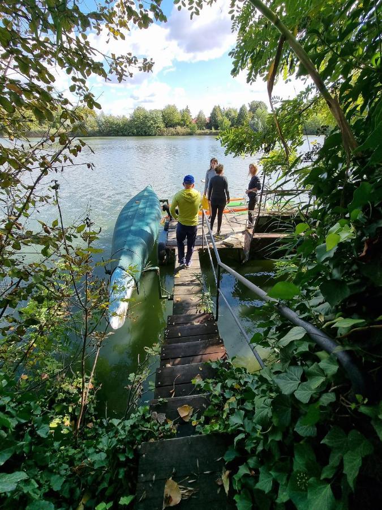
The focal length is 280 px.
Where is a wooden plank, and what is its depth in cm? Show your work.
Pixel: (181, 457)
Opposite edges: (140, 463), (226, 449)
Apparent size = √((226 - 140)² + (463 - 449)²) = 87 px
Real size ≈ 69.2 cm
Depth = focal length × real size / apparent size = 280 × 69.2 / 87 = 222.7 cm
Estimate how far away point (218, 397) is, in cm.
260.8
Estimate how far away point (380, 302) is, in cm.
168.6
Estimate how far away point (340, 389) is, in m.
1.699
